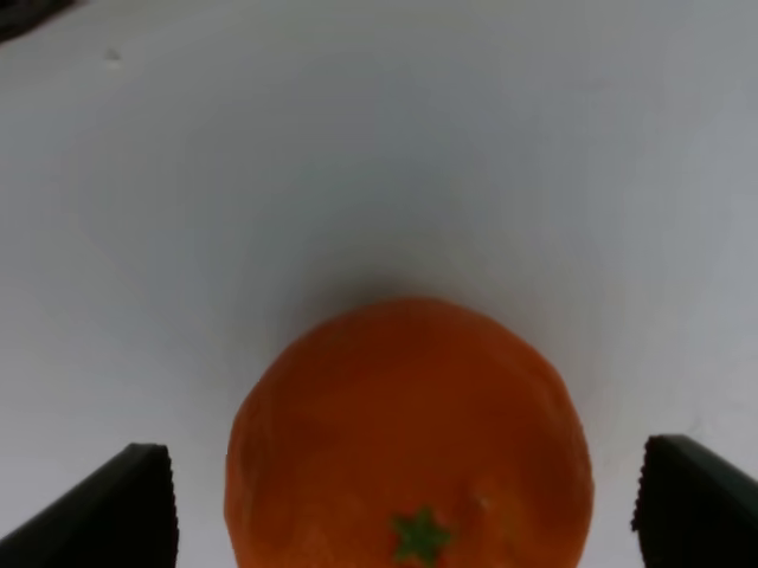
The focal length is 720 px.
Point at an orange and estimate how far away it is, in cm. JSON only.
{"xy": [409, 437], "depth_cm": 11.7}
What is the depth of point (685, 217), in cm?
16.6
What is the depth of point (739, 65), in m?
0.161
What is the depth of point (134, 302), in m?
0.175
